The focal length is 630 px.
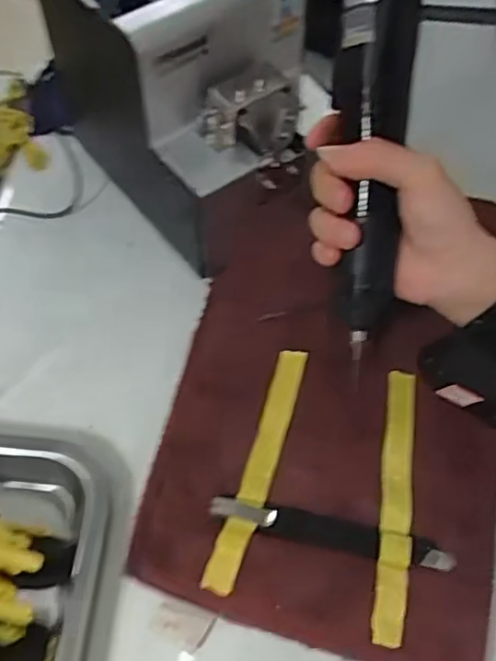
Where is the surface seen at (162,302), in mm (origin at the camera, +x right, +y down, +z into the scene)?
(-61, -19, 456)

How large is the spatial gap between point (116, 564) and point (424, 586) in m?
0.168

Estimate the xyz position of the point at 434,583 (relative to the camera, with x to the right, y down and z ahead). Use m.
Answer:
(0.101, 0.137, 0.331)

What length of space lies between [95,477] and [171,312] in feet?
0.459

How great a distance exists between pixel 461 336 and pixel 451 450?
0.224 ft

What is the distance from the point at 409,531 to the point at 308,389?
0.347 ft

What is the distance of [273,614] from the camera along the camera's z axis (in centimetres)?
32.1

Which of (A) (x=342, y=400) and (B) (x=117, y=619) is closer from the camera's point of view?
(B) (x=117, y=619)

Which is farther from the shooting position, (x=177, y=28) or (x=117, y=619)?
(x=177, y=28)

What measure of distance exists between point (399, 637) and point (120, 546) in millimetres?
157

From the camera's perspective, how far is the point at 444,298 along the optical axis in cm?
37.6

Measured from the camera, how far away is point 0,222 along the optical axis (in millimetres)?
482

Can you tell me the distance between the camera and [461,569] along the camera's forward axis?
1.105ft

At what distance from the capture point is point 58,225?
48.2cm

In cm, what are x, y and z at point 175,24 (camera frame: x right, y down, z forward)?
(-4.2, -16.8, 38.1)

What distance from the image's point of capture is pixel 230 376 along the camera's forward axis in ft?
1.333

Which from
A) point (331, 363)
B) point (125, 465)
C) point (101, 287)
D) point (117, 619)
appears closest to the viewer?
point (117, 619)

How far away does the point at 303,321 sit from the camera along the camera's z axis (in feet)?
1.412

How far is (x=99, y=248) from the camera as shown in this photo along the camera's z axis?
1.559 feet

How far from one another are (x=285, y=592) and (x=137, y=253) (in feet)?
0.873

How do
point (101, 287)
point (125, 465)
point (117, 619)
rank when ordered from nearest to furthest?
point (117, 619), point (125, 465), point (101, 287)

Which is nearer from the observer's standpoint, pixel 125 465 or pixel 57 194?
pixel 125 465

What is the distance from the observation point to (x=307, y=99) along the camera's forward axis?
443 millimetres
